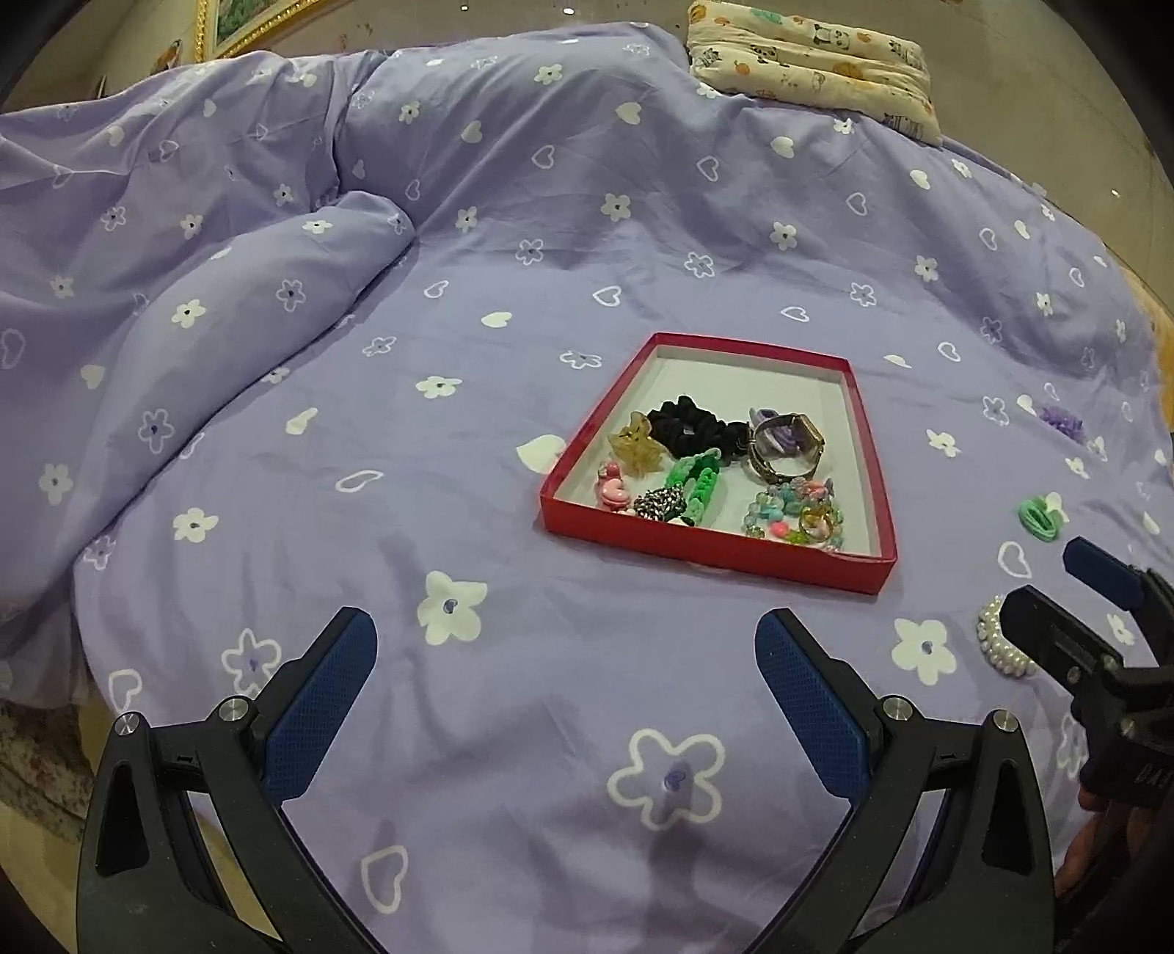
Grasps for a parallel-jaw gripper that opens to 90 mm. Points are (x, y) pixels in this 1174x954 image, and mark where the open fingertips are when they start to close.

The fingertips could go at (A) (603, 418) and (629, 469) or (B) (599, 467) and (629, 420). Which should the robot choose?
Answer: B

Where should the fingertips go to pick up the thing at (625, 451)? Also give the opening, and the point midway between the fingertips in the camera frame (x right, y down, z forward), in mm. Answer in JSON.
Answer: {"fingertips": [[621, 420], [668, 473]], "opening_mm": 70, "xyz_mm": [56, -28, 328]}

